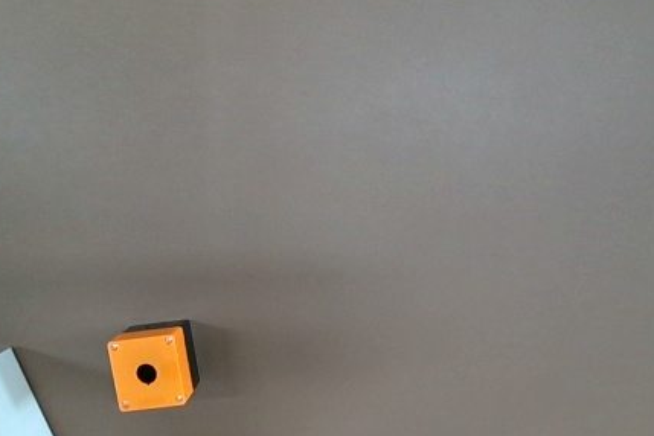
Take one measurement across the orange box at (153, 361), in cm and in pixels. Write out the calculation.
Actual span ≈ 8.9 cm
Endpoints: (147, 325), (161, 408)
Apparent span = √((161 - 147)² + (408 - 325)²) = 84 px
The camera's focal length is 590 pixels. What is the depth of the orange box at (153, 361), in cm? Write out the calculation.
Depth = focal length · actual span / apparent span = 590 · 8.9 / 84 = 62.5 cm
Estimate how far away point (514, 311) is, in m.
0.67
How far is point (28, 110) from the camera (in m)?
0.65
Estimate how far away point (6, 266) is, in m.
0.67
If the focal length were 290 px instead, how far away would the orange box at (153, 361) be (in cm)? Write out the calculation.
Depth = focal length · actual span / apparent span = 290 · 8.9 / 84 = 30.7 cm
